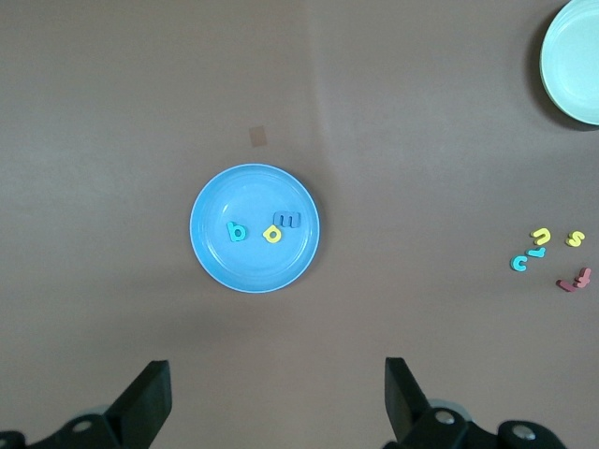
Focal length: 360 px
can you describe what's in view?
a blue plate with three small letters on it sits on a plain greyish-brown surface, and more colorful letters are scattered off to the right. part of a pale bluish-green plate shows in the top right corner. two dark gripper parts poke in from the bottom edge.
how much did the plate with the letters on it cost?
can't tell from the photo
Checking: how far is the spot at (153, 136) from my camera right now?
56.5 centimeters
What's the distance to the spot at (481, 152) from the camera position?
56.2 centimeters
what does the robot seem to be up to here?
probably sorting or placing small letters
